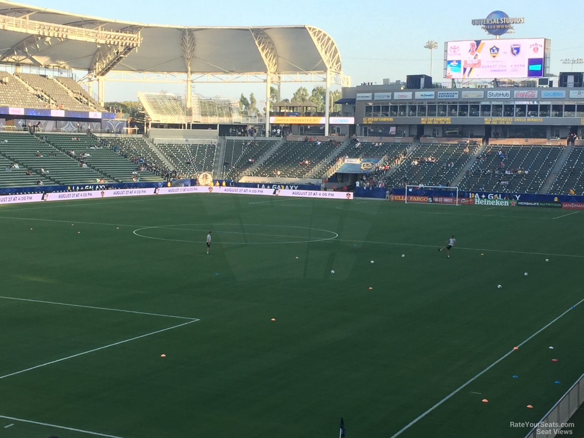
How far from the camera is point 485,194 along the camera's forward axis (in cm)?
7994

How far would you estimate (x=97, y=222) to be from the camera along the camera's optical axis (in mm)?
56938

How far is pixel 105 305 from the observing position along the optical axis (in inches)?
1131

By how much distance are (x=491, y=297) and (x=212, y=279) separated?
12.5 m

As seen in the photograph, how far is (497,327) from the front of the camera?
26344 millimetres

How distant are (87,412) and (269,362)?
19.5ft

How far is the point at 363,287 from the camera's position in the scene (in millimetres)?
33125

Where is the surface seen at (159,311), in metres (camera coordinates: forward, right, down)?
(27.97, -4.96, 3.45)

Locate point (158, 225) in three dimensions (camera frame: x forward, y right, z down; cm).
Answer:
(5544, -988, 46)

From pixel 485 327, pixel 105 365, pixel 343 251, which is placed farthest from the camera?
pixel 343 251

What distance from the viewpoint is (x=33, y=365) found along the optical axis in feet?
69.1

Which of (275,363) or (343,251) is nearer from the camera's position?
(275,363)

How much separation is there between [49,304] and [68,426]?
12.9 metres

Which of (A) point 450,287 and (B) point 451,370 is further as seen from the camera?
(A) point 450,287

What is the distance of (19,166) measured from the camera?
77938mm

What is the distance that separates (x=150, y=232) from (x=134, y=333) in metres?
27.2

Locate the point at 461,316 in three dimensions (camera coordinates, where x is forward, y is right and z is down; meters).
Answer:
(27.86, 6.33, 3.63)

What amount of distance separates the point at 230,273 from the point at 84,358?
14620 millimetres

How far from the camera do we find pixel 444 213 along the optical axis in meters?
70.3

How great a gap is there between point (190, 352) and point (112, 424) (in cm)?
590

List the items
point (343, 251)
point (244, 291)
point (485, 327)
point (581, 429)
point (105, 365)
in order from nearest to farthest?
point (581, 429) → point (105, 365) → point (485, 327) → point (244, 291) → point (343, 251)

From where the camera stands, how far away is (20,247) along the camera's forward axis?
42.7m

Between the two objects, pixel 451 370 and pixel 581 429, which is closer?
pixel 581 429
